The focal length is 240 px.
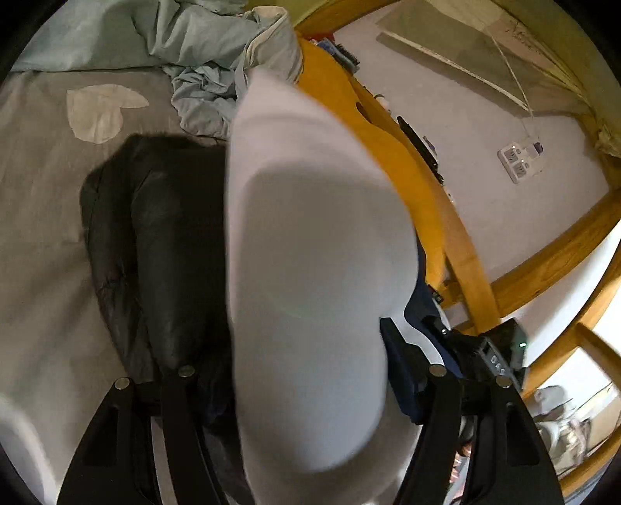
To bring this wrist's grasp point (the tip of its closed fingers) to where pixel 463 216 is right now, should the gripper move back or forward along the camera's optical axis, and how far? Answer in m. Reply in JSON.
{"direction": "forward", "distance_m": 0.364}

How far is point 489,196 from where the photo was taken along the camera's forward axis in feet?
1.481

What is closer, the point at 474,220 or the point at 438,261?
the point at 438,261

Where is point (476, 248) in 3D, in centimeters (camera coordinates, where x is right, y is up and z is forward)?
(41.7, 3.3, 48.9)

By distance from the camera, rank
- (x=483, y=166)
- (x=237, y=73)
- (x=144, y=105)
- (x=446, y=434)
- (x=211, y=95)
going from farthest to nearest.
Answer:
(x=483, y=166), (x=211, y=95), (x=237, y=73), (x=144, y=105), (x=446, y=434)

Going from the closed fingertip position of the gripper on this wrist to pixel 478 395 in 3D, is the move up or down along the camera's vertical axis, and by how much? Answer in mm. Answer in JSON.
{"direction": "down", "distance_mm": 19}

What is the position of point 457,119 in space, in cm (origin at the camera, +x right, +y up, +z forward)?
(38.6, 37.1, 45.0)

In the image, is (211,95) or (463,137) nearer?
(211,95)

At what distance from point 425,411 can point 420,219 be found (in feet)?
0.849

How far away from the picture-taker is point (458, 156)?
47.3cm

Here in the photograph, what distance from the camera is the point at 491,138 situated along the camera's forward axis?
1.364 ft

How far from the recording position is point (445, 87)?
0.441m

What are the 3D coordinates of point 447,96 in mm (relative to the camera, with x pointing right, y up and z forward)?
(372, 446, 445)

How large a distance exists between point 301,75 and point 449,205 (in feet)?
1.322

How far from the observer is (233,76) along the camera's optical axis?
285 mm

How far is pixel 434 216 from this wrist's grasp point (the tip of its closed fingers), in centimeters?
25.8

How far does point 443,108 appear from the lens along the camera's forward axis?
46.1 centimetres

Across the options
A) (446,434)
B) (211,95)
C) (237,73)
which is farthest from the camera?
(211,95)

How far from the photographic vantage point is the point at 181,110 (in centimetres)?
26.3

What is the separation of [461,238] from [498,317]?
23.1 centimetres

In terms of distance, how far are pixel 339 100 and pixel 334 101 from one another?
0.013 metres

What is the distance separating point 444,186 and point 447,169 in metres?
0.045

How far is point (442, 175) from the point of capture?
50.1cm

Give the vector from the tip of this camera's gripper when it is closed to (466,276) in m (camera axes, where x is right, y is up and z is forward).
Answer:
(0.369, 0.000, 0.344)

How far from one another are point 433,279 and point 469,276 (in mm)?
261

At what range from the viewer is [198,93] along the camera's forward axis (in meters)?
0.294

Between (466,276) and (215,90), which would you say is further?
(466,276)
